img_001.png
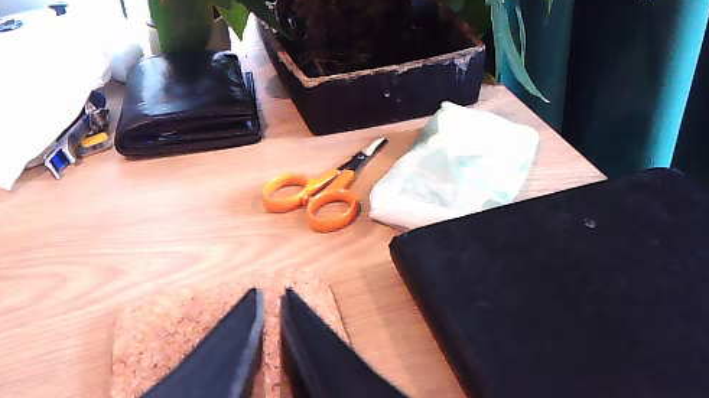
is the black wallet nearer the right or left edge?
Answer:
left
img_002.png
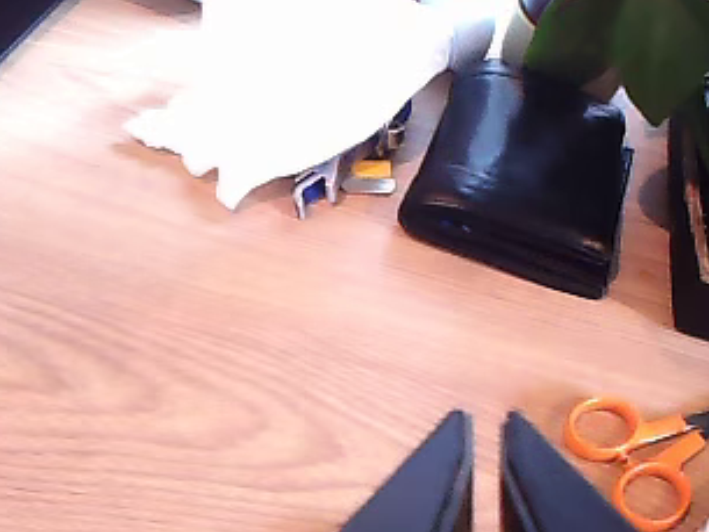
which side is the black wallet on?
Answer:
right
